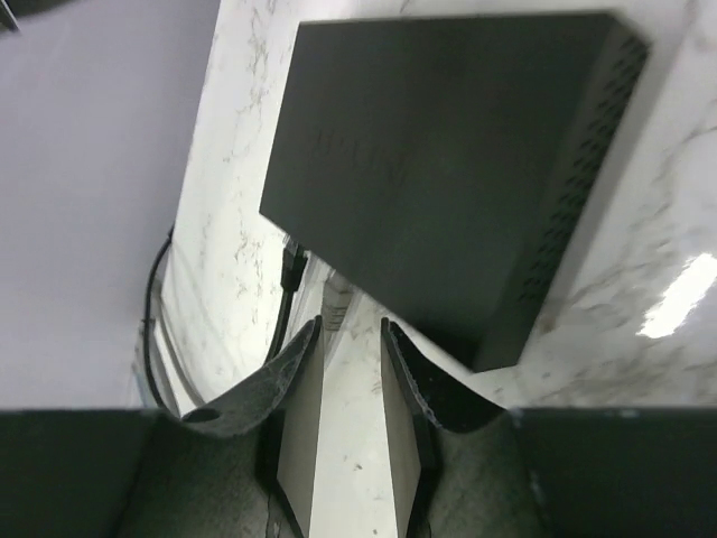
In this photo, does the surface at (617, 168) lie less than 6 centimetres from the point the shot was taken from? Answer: no
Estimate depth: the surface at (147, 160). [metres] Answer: The surface at (147, 160) sits about 0.467 metres away.
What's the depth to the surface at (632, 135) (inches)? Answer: Approximately 4.7 inches.
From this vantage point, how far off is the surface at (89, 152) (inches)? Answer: It's roughly 17.1 inches from the lens.
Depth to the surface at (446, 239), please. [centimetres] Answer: I'd estimate 13.8 centimetres.
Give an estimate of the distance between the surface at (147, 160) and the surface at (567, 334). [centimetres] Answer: ~46.2 centimetres
